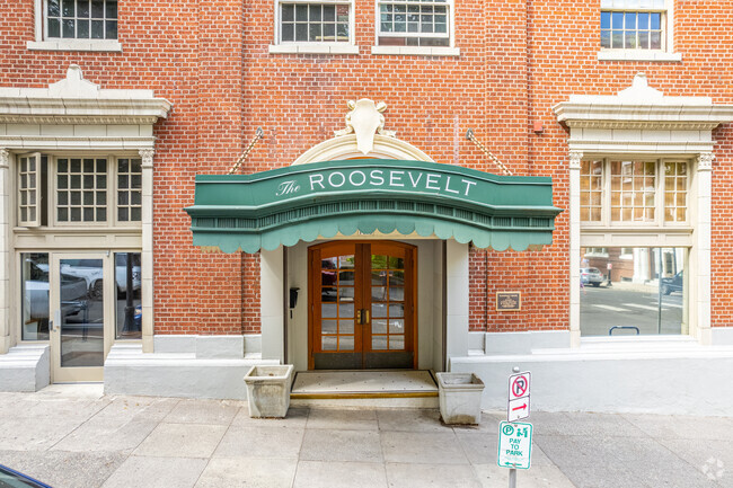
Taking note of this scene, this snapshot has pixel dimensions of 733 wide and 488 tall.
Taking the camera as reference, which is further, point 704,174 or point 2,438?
point 704,174

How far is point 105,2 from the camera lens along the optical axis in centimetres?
802

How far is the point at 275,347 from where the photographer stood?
7660 mm

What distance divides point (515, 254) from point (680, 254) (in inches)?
129

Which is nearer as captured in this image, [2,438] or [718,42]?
[2,438]

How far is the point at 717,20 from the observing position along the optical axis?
27.1 feet

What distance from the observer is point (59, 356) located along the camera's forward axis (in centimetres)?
806

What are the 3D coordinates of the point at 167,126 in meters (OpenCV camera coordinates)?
(-3.40, -2.00, 7.80)

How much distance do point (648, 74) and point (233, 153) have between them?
24.5 feet

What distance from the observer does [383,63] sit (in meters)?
7.94

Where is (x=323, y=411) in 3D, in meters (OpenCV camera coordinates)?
(-0.70, 2.71, 7.36)

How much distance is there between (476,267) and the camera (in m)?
7.98

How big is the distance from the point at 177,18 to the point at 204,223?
175 inches

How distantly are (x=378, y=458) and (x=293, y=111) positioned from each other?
5613 millimetres

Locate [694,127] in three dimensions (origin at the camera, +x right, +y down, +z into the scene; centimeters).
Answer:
(576, -204, 803)

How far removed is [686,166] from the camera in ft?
27.7

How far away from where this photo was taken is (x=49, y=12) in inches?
313

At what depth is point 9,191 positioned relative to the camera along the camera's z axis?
7.80 m

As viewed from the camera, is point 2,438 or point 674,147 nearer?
point 2,438

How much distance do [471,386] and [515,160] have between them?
3.88m

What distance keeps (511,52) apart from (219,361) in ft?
24.0
